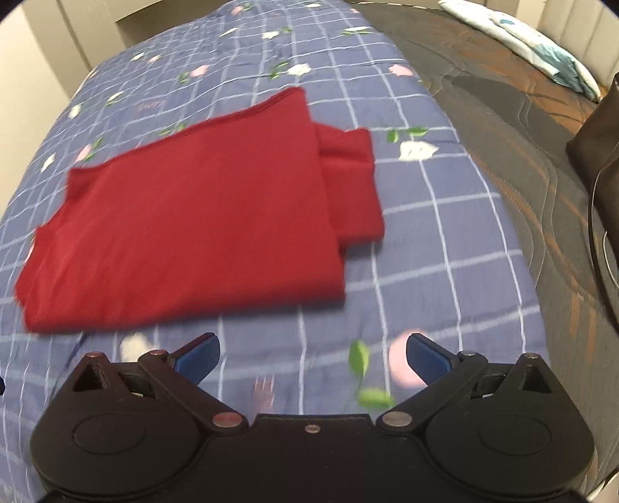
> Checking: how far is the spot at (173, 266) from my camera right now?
24.2 cm
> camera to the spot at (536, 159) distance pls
35.0 cm
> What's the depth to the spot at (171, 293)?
23.8 cm
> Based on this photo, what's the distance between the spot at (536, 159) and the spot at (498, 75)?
33.1 cm
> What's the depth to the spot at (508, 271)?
23.2 cm
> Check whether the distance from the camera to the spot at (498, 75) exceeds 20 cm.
Yes
